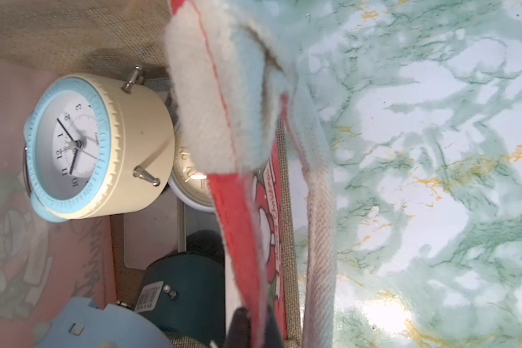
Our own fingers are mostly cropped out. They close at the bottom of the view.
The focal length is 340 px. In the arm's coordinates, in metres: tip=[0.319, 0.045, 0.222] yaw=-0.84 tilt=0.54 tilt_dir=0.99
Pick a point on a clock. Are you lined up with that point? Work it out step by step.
Clock: pixel (97, 126)
Going straight down, the gripper lands at: (273, 208)
Offset right in the picture ≈ -0.100 m
Offset up in the picture ≈ 0.060 m
Picture right, in the arm's axes = (cos(yaw), sin(yaw)) = (cos(-0.84), sin(-0.84)) = (0.667, -0.745)
Picture up, in the arm's axes = (-sin(yaw), cos(yaw)) = (0.745, 0.667)
Move = offset right × picture right + offset up × picture up = -0.100 × (0.667, -0.745) + 0.060 × (0.745, 0.667) = (-0.022, 0.115) m
Target = tip + move = (0.319, 0.045) + (-0.022, 0.115) = (0.297, 0.160) m
Length of the move = √((-0.022)² + 0.115²) = 0.117 m
Lined up (within 0.02 m)? 0.117 ≥ 0.02, so no
